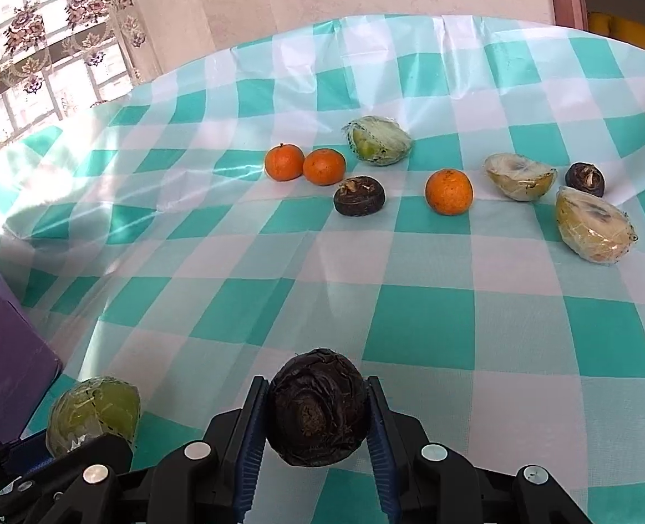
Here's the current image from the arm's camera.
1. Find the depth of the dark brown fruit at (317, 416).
9.6 cm or so.
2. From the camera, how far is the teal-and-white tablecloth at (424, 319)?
Approximately 17.8 cm.
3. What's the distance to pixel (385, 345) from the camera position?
The depth is 17.0 cm.
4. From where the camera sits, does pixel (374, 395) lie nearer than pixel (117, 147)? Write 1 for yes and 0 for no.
1
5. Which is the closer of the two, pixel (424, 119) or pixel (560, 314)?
Pixel (560, 314) is the nearer one.
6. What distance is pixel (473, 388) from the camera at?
About 13.8 cm from the camera.
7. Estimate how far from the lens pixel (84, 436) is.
I'd say 10.1 cm.
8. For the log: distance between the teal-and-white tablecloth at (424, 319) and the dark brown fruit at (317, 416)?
It comes to 10.1 cm.
